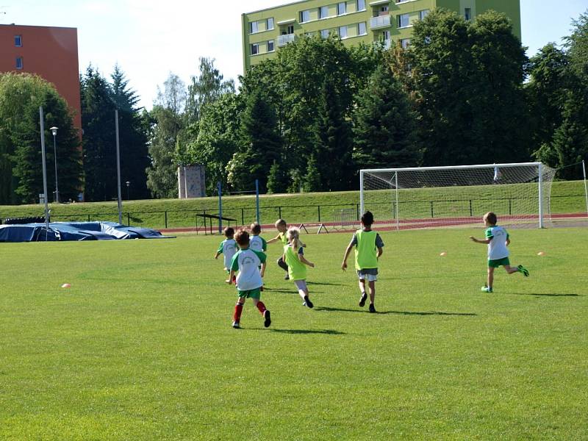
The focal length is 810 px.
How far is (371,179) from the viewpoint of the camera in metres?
57.3

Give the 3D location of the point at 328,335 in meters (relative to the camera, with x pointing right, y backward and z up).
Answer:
(0.46, -10.88, -1.54)

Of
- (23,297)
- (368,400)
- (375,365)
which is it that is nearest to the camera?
(368,400)

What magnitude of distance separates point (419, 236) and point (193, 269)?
15.5 meters

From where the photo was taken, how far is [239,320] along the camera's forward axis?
11773 mm

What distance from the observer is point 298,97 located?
234ft

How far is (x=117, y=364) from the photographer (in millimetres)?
9273

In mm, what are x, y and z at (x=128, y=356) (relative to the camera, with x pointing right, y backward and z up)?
(-1988, -9766, -1627)

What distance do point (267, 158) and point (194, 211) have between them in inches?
424

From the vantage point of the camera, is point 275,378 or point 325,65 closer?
point 275,378

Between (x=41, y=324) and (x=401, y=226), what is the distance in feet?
112

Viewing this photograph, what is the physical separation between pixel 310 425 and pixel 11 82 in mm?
71031

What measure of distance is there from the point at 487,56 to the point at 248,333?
5684 centimetres

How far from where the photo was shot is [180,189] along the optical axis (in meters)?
67.8

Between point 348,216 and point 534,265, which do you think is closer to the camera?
point 534,265

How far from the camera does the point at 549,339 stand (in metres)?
10.1

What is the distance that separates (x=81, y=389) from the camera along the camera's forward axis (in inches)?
320

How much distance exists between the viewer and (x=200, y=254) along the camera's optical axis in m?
27.8

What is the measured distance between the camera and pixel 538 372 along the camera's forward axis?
8.33 metres

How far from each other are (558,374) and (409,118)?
53.8 metres

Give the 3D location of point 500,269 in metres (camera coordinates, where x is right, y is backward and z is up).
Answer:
(4.90, -19.27, -1.16)

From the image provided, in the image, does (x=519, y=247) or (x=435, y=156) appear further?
(x=435, y=156)

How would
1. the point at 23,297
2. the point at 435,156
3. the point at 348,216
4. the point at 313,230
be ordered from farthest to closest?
the point at 435,156
the point at 348,216
the point at 313,230
the point at 23,297
